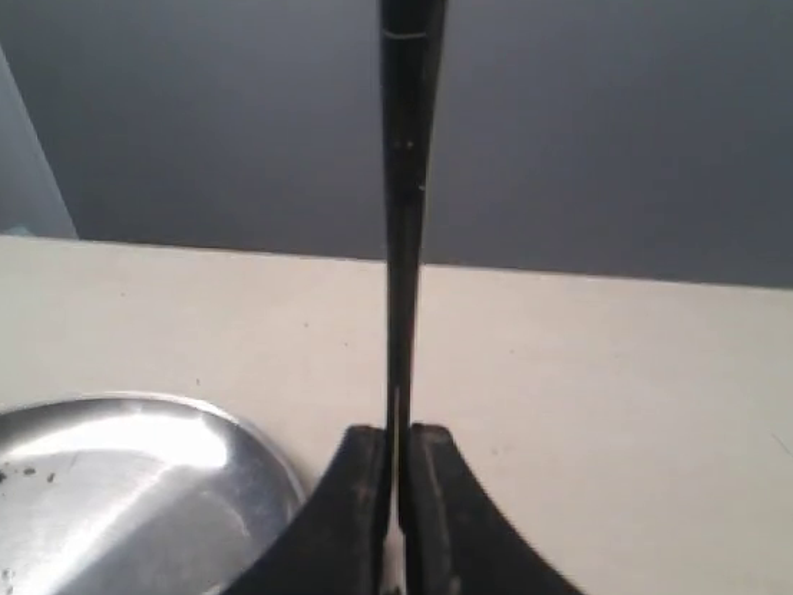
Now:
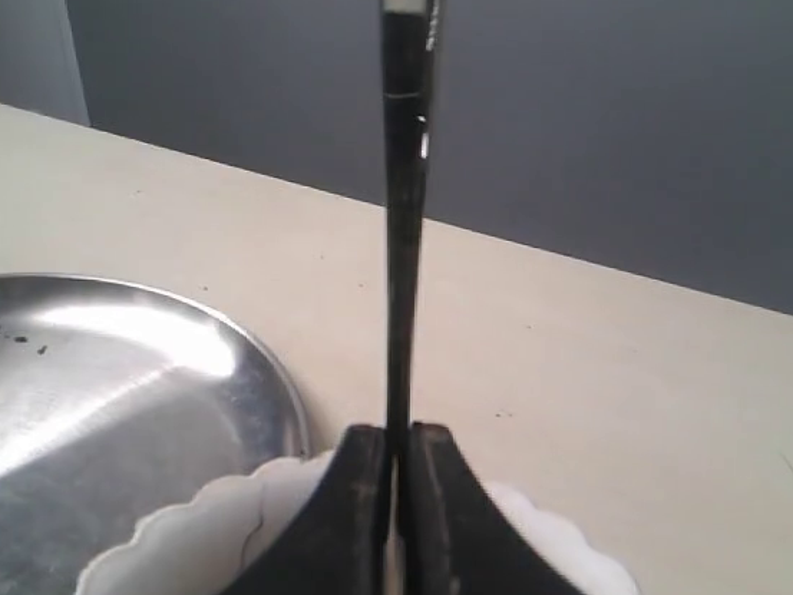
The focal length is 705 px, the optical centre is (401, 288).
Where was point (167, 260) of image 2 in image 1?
[157, 359]
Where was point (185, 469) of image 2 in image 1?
[200, 572]
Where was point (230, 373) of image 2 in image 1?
[227, 464]
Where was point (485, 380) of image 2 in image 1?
[479, 418]
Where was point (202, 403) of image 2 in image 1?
[208, 500]
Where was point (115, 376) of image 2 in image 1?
[122, 490]
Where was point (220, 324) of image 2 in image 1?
[207, 416]
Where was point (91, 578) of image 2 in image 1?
out of view
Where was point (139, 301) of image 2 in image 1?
[131, 409]
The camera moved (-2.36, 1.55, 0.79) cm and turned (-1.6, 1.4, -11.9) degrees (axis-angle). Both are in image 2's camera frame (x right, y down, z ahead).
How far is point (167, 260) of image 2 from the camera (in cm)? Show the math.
Same point in image 1: (157, 359)
Lens distortion: small
Without the rotation = (157, 359) rotated by (1.6, -1.4, 11.9) degrees = (131, 286)
Shift in x = 131 − 167 = -36 px
Pixels from centre = 131 − 401 = -270 px
Depth = (focal length × move right − pixels from centre × move ahead) ÷ shift = (705 × (-2.36) − (-270) × 0.79) ÷ (-36) = (-1663.8 − (-213.3)) ÷ (-36) = -1450.5 ÷ (-36) = 40.3 cm
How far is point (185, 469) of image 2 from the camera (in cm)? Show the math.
Same point in image 1: (200, 572)
Lens distortion: small
Without the rotation = (200, 572) rotated by (1.6, -1.4, 11.9) degrees = (131, 503)
Shift in x = 131 − 185 = -54 px
Pixels from centre = 131 − 401 = -270 px
Depth = (focal length × move right − pixels from centre × move ahead) ÷ shift = (705 × (-2.36) − (-270) × 0.79) ÷ (-54) = (-1663.8 − (-213.3)) ÷ (-54) = -1450.5 ÷ (-54) = 26.9 cm
